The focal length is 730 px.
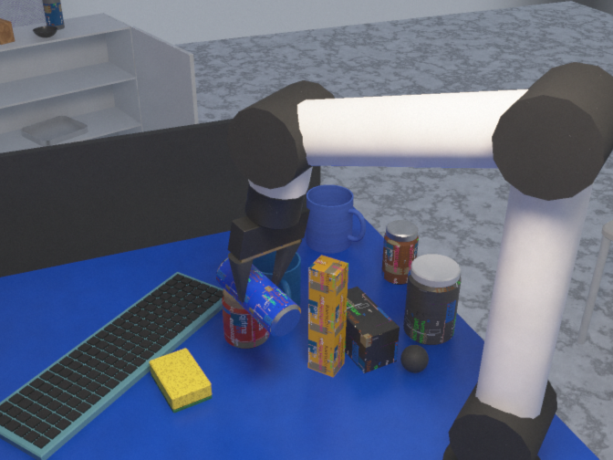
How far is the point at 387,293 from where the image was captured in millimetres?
1307

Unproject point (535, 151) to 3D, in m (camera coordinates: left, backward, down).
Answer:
(-0.207, -0.656, -0.070)

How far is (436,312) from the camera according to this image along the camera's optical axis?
1143 mm

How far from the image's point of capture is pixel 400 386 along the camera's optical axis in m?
1.101

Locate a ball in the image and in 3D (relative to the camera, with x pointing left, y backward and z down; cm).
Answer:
(414,359), at (-16.4, -110.2, 19.5)

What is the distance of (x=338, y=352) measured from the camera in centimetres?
111.0

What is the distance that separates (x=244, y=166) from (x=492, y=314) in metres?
0.331

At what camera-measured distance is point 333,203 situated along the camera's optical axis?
146.4cm

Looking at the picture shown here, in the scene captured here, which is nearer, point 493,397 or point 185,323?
point 493,397

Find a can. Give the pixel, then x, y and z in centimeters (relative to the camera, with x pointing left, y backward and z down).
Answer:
(263, 300), at (5.8, -98.1, 9.5)

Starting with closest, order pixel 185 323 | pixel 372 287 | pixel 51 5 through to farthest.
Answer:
pixel 185 323, pixel 372 287, pixel 51 5

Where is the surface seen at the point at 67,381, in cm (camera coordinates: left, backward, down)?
(35.6, -108.4, 22.4)

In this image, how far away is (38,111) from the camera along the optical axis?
272.6 centimetres

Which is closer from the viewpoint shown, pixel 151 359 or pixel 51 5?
pixel 151 359

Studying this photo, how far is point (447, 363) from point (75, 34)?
6.208 feet

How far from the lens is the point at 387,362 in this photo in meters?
1.139

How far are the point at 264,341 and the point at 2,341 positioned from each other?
1.399 ft

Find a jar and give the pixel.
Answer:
(399, 251)

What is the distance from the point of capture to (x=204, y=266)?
1380 mm

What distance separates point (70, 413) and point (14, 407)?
3.33 inches

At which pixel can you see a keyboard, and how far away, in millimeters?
(101, 367), 1110 millimeters
